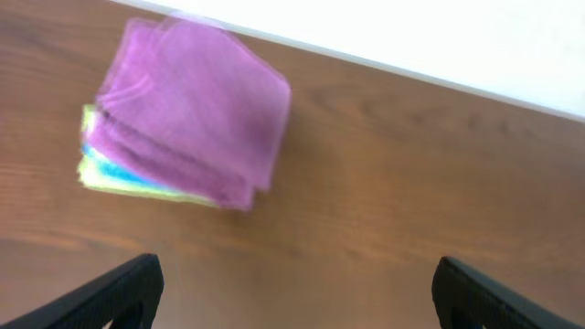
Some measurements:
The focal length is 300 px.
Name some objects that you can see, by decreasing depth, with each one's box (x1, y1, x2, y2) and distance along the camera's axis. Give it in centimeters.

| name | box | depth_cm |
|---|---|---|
| yellow and blue cloth | [78, 105, 212, 206] | 30.0 |
| purple cloth | [87, 19, 290, 208] | 25.9 |

